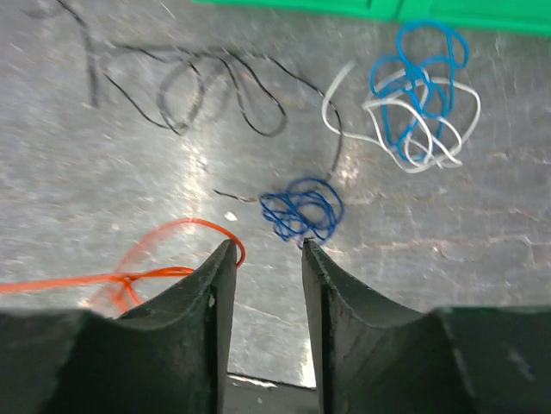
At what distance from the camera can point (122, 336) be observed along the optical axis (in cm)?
4.2

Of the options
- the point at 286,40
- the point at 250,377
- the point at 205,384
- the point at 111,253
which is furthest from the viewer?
the point at 250,377

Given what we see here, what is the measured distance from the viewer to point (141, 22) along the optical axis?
0.230 meters

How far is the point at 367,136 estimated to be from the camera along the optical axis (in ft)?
0.771

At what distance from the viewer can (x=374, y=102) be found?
22.7 cm

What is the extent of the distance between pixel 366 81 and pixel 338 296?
18.1 cm

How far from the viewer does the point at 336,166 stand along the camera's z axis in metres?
0.243

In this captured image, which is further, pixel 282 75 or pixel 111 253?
pixel 111 253

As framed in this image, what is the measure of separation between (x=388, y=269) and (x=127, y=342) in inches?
9.69

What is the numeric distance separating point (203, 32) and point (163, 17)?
30mm

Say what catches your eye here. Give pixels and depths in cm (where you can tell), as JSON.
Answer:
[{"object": "green tray", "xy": [430, 13], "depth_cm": 18.0}, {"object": "black cable", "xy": [232, 87]}]

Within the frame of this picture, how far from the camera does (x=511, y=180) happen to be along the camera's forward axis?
0.764 ft

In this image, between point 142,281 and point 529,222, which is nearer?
point 529,222

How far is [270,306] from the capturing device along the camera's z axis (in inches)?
11.13

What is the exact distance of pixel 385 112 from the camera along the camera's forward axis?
22.9 centimetres

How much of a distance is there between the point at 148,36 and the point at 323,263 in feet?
0.684

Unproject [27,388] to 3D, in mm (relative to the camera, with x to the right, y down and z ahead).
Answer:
(-22, 16, 30)

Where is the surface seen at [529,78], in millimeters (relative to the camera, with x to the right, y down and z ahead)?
(164, -83, 214)
